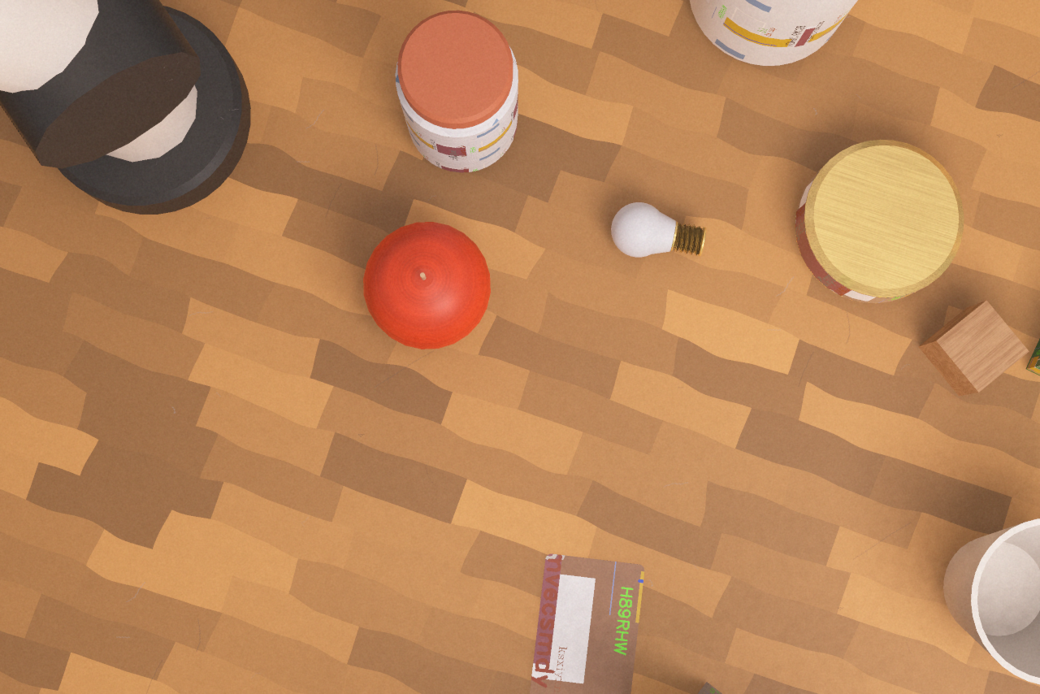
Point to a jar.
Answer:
(458,90)

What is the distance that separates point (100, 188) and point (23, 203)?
0.207ft

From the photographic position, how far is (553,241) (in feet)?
2.665

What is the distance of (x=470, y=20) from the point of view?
71.0 centimetres

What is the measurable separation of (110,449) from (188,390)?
0.053 meters

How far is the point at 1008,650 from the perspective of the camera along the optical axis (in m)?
0.759

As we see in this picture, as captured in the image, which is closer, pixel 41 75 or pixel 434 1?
pixel 41 75

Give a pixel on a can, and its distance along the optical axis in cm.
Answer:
(879, 221), 77.9 cm

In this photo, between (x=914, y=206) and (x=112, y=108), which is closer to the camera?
(x=112, y=108)

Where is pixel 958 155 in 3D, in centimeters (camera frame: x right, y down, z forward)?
(24.4, -10.6, 81.8)

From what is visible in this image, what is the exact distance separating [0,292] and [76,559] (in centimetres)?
15.3

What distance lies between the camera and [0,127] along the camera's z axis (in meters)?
0.817

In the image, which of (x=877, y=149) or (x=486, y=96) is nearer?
(x=486, y=96)

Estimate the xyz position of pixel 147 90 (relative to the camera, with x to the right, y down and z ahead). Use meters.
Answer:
(-0.165, -0.113, 0.650)

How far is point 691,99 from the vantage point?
82.0 centimetres

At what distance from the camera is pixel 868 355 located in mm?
808

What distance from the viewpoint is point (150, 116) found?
68.0 cm

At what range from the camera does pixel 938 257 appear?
777 millimetres

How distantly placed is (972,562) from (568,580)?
0.689ft
